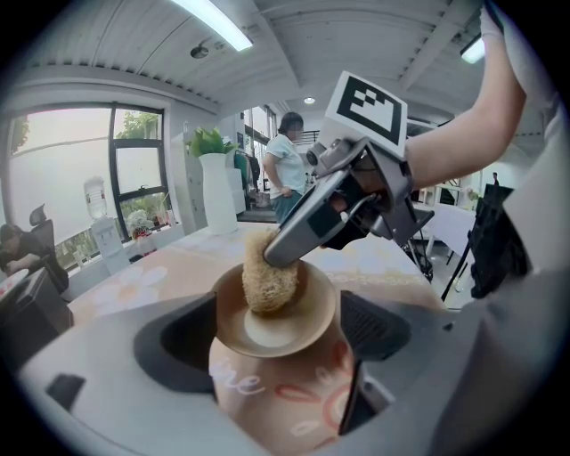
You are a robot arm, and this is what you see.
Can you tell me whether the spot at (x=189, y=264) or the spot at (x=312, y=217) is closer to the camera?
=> That's the spot at (x=312, y=217).
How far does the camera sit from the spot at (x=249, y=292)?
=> Close to 5.3 inches.
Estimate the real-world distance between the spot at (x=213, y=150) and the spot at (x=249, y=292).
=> Best guess: 14.2 inches.
